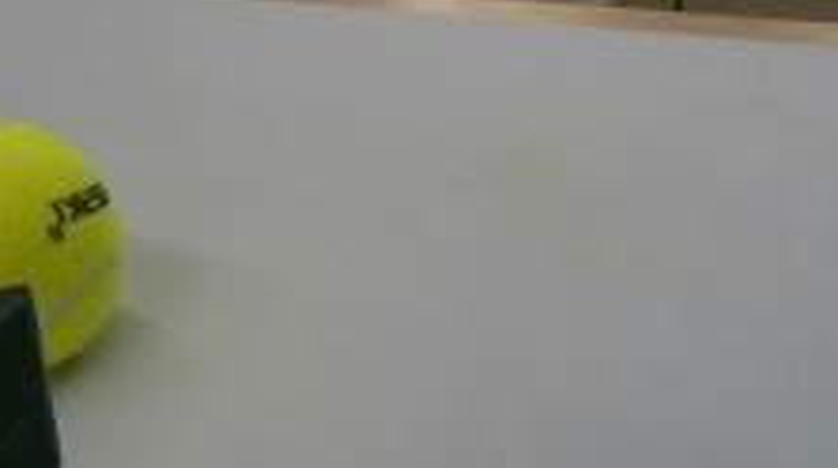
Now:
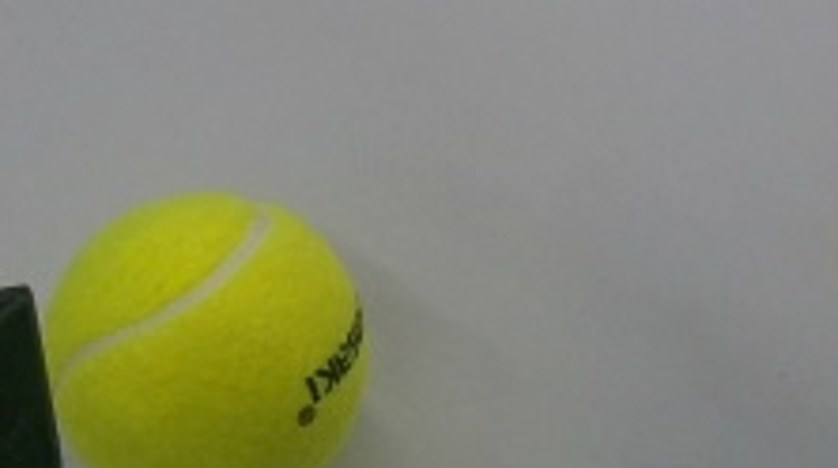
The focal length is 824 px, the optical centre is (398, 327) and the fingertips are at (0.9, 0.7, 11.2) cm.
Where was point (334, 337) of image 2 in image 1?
[74, 180]
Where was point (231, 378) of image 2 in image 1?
out of view
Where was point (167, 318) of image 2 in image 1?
out of view
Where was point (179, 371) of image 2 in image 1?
out of view
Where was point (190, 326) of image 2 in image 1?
out of view
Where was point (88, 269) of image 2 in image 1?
out of view
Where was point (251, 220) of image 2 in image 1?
out of view
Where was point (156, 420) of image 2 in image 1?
out of view
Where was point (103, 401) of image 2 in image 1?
out of view
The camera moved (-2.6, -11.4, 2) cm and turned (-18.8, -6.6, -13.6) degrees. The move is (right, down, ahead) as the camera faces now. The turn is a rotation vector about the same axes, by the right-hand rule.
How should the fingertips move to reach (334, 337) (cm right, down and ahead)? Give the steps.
Match in image 1: (74, 180)
Lens distortion: small
Without the rotation = (74, 180) rotated by (18.8, 6.6, 13.6) degrees = (224, -186)
Disparity in y = -186 - 337 = -523 px
Pixels from centre = -186 - 327 = -513 px
Depth = (focal length · move down - pixels from centre · move ahead) / disparity = (824 · (-11.4) - (-513) · 2) / (-523) = (-9393.6 - (-1026)) / (-523) = -8367.6 / (-523) = 16.0 cm
Right of the camera = (x - centre x) · depth / focal length = (334 - 398) · 16.0 / 824 = -1.2 cm
Down from the camera = (y - centre y) · depth / focal length = (337 - 327) · 16.0 / 824 = 0.2 cm
Offset = (right, down, depth) - fingertips = (-1.2, 0.2, 16.0) - (0.9, 0.7, 11.2) = (-2.1, -0.5, 4.8) cm
Would the fingertips close on that exact spot? no
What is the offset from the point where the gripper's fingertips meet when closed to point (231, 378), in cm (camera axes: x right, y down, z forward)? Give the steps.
Match in image 1: out of view, so can't triangulate
Depth ≈ 14.7 cm
Right of the camera = (x - centre x) · depth / focal length = (231 - 398) · 14.7 / 824 = -3.0 cm
Down from the camera = (y - centre y) · depth / focal length = (378 - 327) · 14.7 / 824 = 0.9 cm
Offset = (right, down, depth) - fingertips = (-3.0, 0.9, 14.7) - (0.9, 0.7, 11.2) = (-3.9, 0.2, 3.5) cm
Would the fingertips close on that exact spot? no
